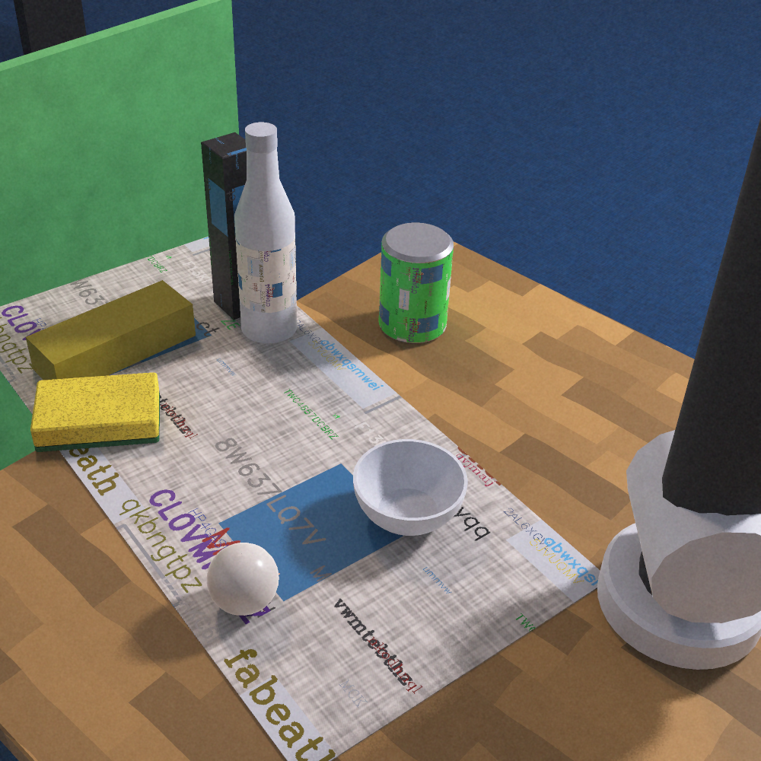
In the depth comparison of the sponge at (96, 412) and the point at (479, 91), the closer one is the sponge at (96, 412).
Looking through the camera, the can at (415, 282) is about 1.072 metres away.
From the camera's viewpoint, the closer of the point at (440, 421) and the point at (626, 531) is the point at (626, 531).
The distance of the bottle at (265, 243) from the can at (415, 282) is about 0.156 metres.
